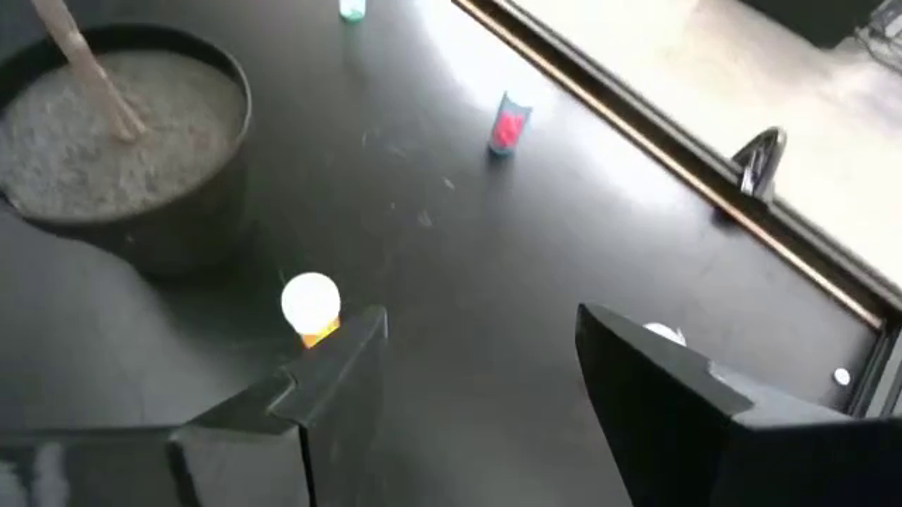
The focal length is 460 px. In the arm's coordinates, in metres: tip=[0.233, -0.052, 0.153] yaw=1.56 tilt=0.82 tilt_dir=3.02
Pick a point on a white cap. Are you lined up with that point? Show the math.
White cap: pixel (312, 300)
Where the gripper would land if lowered vertically: (433, 414)
Gap right in the image: about -0.061 m
Gap up in the image: about 0.040 m
Image right, in the arm's axes = (cos(yaw), sin(yaw)) = (cos(1.56), sin(1.56)) = (0.011, 1.000)
Image up, in the arm's axes = (-sin(yaw), cos(yaw)) = (-1.000, 0.011)
Move = gap right * image right + gap up * image up = -0.061 * (0.011, 1.000) + 0.040 * (-1.000, 0.011) = (-0.041, -0.061) m
Target = tip + move = (0.233, -0.052) + (-0.041, -0.061) = (0.192, -0.113) m
Length of the move = sqrt((-0.041)^2 + (-0.061)^2) = 0.073 m
Lined up (within 0.02 m)? 0.073 >= 0.02, so no
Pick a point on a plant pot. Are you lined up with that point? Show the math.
Plant pot: pixel (174, 237)
Where the gripper would land if lowered vertically: (433, 414)
Gap right in the image: about -0.129 m
Gap up in the image: about 0.069 m
Image right, in the arm's axes = (cos(yaw), sin(yaw)) = (cos(1.56), sin(1.56)) = (0.011, 1.000)
Image up, in the arm's axes = (-sin(yaw), cos(yaw)) = (-1.000, 0.011)
Move = gap right * image right + gap up * image up = -0.129 * (0.011, 1.000) + 0.069 * (-1.000, 0.011) = (-0.070, -0.128) m
Target = tip + move = (0.233, -0.052) + (-0.070, -0.128) = (0.163, -0.180) m
Length of the move = sqrt((-0.070)^2 + (-0.128)^2) = 0.146 m
Lined up (within 0.02 m)? 0.146 >= 0.02, so no
